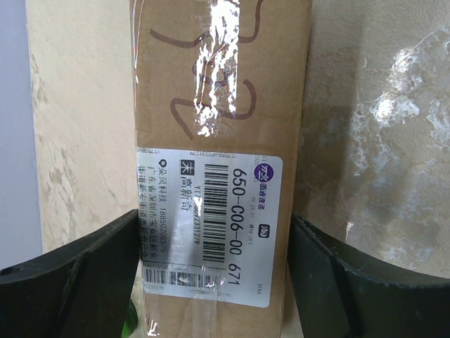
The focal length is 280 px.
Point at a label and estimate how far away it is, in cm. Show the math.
Pixel: (208, 204)
Edge pixels: (140, 222), (276, 232)
Apparent size = √((276 − 140)² + (232 − 222)²) = 136 px
Physical size ≈ 6.3 cm
Depth = focal length × physical size / apparent size = 280 × 6.3 / 136 = 13.0 cm
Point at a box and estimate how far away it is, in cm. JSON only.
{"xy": [219, 63], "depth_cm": 11.0}
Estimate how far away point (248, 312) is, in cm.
13.1
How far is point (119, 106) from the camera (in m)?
0.29
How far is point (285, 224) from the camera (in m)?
0.12
